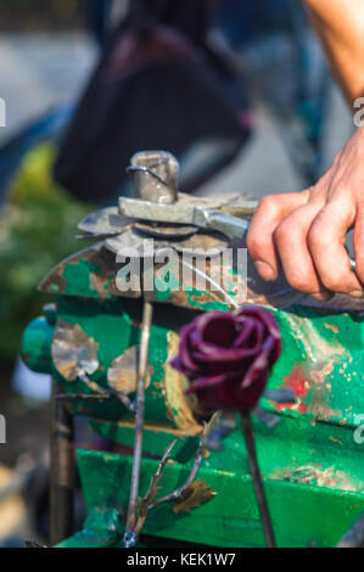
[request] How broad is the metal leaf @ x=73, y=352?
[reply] Approximately 3.9 centimetres.
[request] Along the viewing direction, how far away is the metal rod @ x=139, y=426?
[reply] Approximately 81.0 centimetres.
